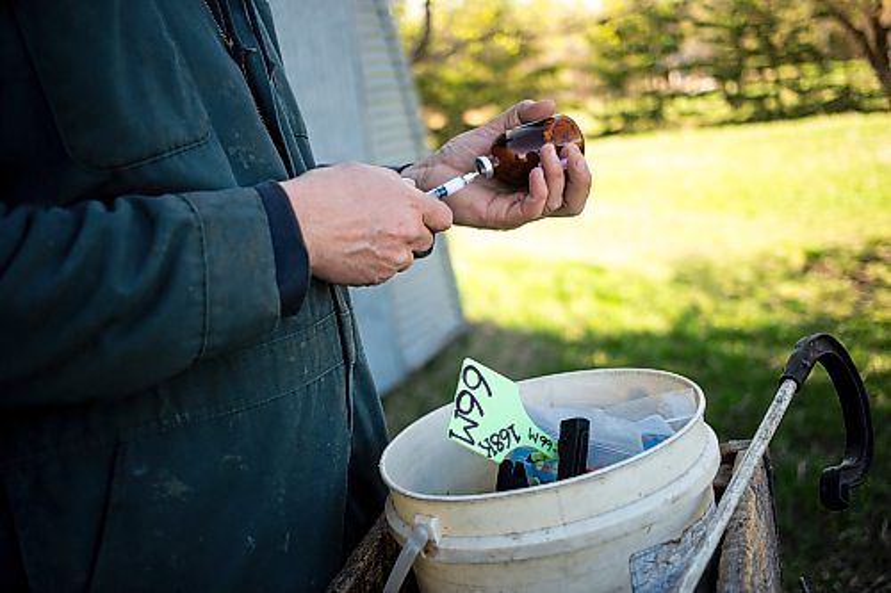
The range from the camera to the bucket rim near x=564, y=481 is 124cm.
The distance from the camera to the white plastic bucket near x=555, y=511 is 125cm.
The distance between the lens and the green ear tag near x=492, y=415 is 142cm.
The estimated depth of the syringe near x=464, y=178 from the camera is 152cm.
The camera is separated from the amber glass bottle near x=530, y=145 by 151cm.
In the real scene, the white plastic bucket near x=555, y=511 and the bucket rim near x=564, y=481 are separated by 3cm, point to point.
